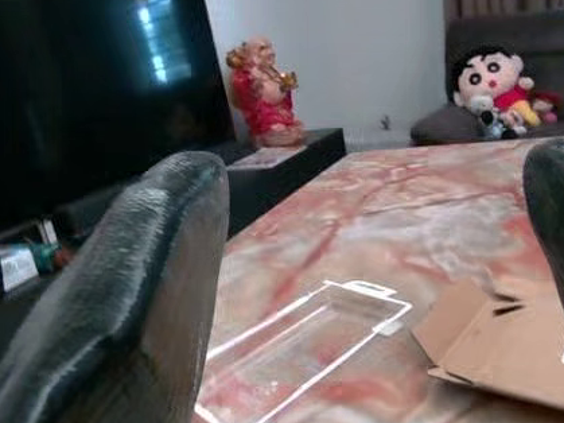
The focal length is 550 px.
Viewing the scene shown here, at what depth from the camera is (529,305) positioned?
16.11 inches

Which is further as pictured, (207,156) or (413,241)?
(413,241)

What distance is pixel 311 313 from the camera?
1.604 ft

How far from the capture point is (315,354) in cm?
42.5

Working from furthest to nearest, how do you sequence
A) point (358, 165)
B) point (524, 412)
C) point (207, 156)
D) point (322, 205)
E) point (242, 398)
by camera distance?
point (358, 165) > point (322, 205) > point (242, 398) > point (524, 412) > point (207, 156)

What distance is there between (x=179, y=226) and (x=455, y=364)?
328 millimetres

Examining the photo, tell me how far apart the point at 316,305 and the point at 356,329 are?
6.3cm

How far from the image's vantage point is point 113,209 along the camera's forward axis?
0.236 feet

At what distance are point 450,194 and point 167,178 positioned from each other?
694mm

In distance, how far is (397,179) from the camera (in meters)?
0.843

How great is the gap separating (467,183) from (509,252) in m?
0.251

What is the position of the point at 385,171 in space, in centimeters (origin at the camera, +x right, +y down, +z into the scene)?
(17.3, -6.7, 90.7)

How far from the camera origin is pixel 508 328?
0.385m

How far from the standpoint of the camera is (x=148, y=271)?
6.3 cm

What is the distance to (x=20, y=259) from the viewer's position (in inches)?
46.18

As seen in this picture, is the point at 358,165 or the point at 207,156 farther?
the point at 358,165

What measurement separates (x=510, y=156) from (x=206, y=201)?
2.783ft

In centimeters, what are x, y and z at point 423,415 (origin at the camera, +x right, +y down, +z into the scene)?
(8.8, 12.7, 33.6)

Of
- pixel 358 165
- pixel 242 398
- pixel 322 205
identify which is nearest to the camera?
pixel 242 398

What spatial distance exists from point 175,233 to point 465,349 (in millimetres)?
345

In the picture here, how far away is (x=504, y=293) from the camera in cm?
44.1

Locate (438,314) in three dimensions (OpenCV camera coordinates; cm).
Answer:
(12.1, 8.0, 41.7)

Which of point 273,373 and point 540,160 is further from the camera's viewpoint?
point 273,373
